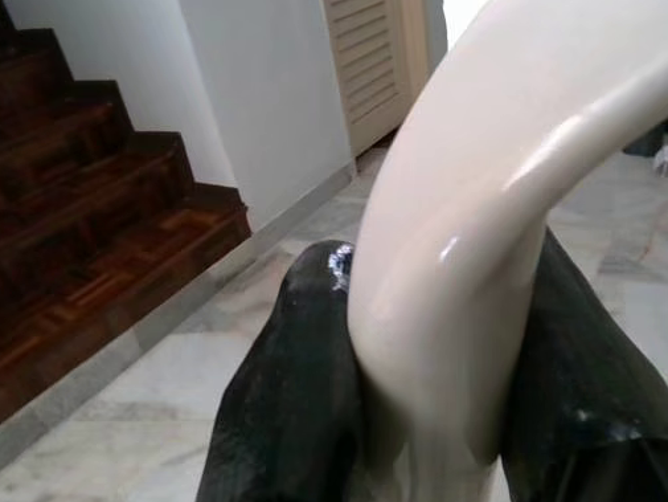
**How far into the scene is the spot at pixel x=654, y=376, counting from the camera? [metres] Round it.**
The camera is separated from the spot at pixel x=654, y=376 by 0.06 m.

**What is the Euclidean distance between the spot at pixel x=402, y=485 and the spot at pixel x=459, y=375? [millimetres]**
The spot at pixel x=402, y=485 and the spot at pixel x=459, y=375 are 23 mm apart.

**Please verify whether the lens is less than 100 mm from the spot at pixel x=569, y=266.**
yes

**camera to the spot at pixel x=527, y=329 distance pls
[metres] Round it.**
The depth of the spot at pixel x=527, y=329 is 0.07 m.

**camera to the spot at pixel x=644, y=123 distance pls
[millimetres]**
The spot at pixel x=644, y=123 appears at a camera distance of 64 mm.

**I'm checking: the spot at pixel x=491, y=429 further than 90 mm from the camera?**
no

